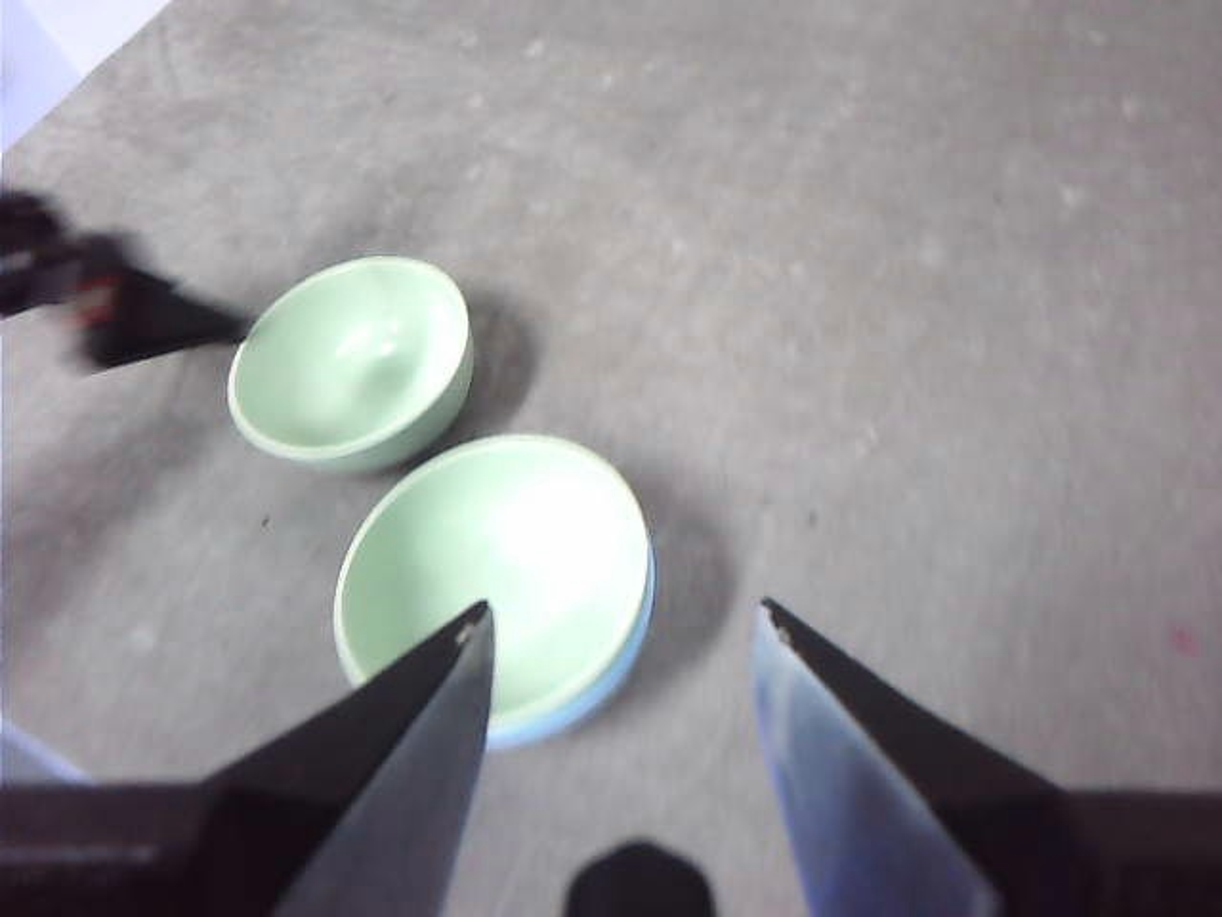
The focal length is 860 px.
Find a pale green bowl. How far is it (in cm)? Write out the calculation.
Pixel: (350, 373)
Opposite edges: (233, 362), (470, 362)
Span in pixels = 470 − 233 = 237 px
Actual span ≈ 13.5 cm
Depth = focal length × actual span ÷ span in pixels = 860 × 13.5 ÷ 237 = 49.0 cm
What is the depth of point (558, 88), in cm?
64.5
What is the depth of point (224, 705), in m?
0.430
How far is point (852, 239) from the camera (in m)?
0.510
